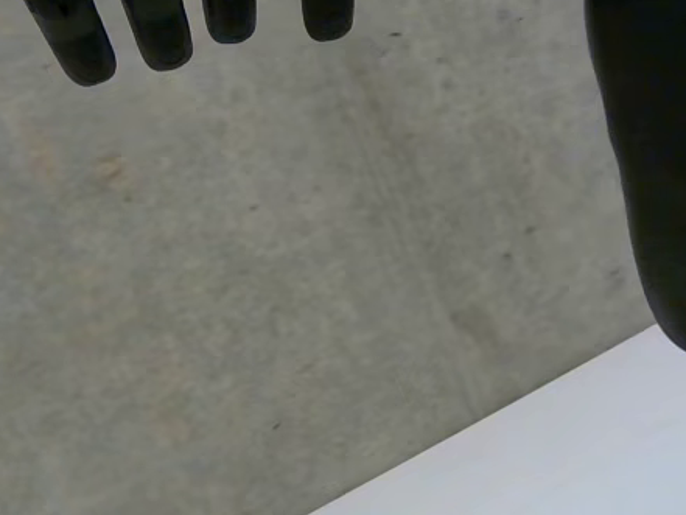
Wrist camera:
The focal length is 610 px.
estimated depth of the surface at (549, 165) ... 69.0 cm.
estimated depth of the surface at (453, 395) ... 68.2 cm.
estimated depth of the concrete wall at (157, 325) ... 61.5 cm.
